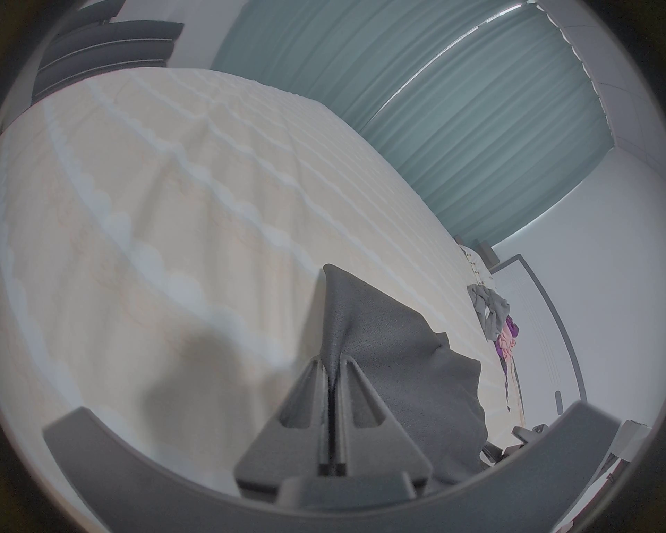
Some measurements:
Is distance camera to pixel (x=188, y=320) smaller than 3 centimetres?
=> No.
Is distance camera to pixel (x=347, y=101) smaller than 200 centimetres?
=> Yes.
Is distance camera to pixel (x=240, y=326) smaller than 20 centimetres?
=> Yes.
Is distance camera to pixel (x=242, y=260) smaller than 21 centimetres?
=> Yes.
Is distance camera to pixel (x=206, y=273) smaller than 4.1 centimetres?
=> No.
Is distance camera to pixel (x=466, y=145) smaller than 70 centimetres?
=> No.
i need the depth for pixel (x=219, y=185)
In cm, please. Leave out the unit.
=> 12.4
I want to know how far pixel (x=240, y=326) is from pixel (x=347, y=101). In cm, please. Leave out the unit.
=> 160.3
